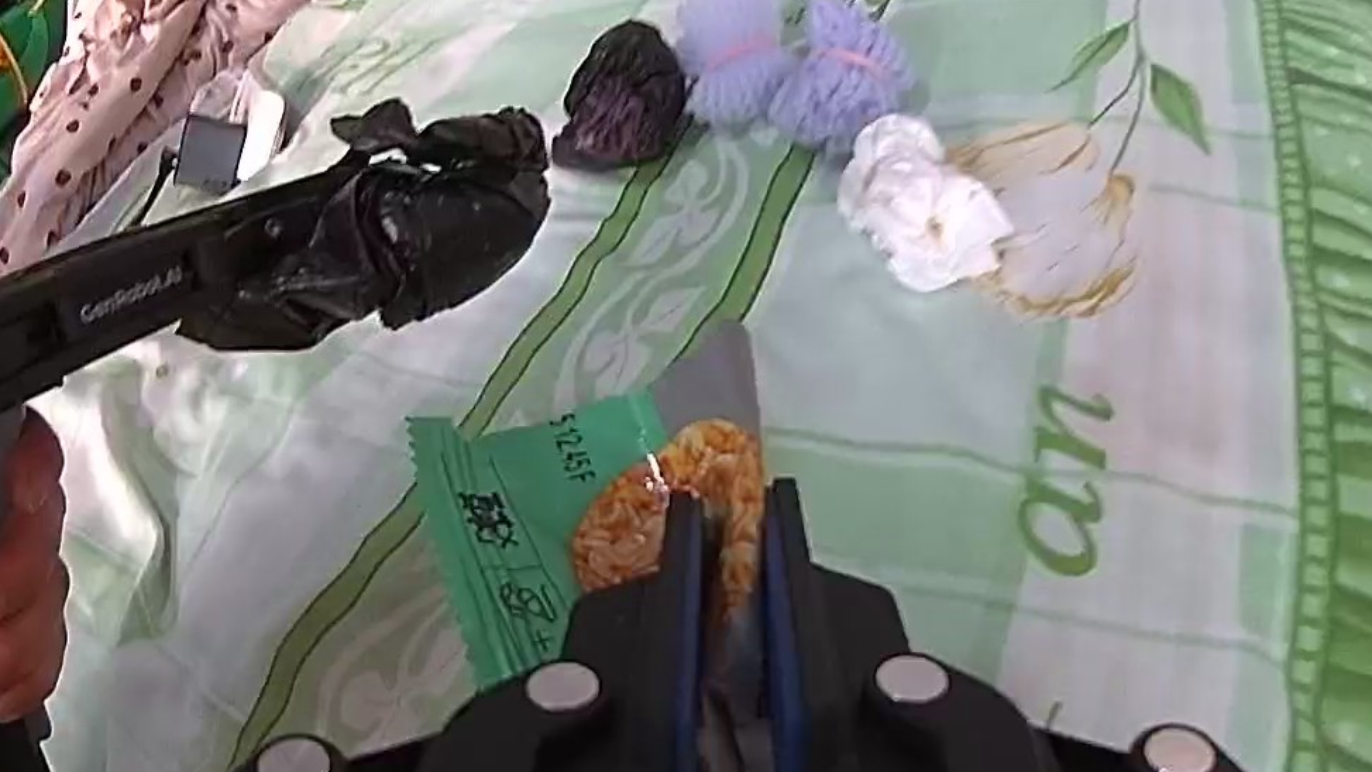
The estimated depth of the white tissue wad seen at (936, 225) from the camera is 11.9 inches.
Width-wise, the white tissue wad seen at (936, 225) comes in at 1.7 inches.
The z-distance from the camera to the green quilt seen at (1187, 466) is 8.7 inches.
